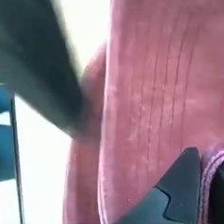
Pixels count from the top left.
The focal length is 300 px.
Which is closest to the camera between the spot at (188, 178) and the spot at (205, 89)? Pretty sure it's the spot at (188, 178).
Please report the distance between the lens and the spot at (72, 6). The spot at (72, 6) sits about 39.0 cm away.
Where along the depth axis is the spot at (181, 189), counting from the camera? 7.1 cm or so.
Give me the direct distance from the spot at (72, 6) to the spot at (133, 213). approx 36.3 cm
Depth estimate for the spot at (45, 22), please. About 8.2 cm.
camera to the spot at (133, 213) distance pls Roughly 6.3 cm from the viewpoint.
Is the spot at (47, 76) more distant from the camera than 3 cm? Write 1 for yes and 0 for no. 1
